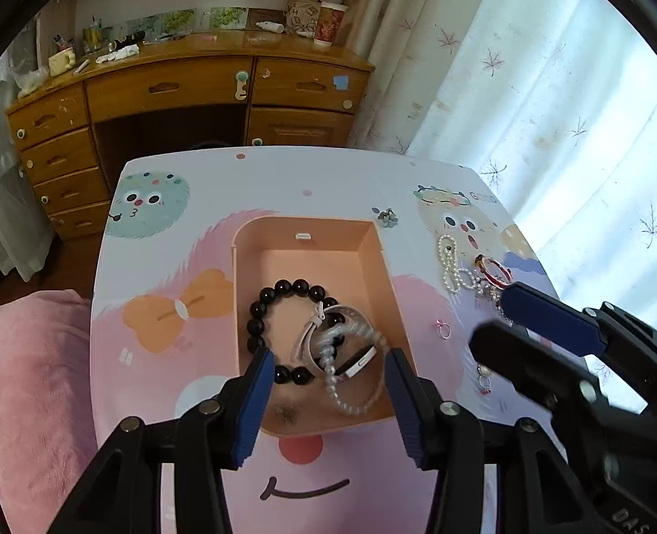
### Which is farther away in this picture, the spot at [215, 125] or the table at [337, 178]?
The spot at [215, 125]

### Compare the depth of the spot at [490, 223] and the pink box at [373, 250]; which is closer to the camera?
The pink box at [373, 250]

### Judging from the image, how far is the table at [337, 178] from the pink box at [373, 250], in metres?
Approximately 0.157 metres

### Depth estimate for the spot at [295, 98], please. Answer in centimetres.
Approximately 70.4 centimetres

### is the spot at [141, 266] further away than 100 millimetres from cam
Yes

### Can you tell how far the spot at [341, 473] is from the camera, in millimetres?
Approximately 173 millimetres

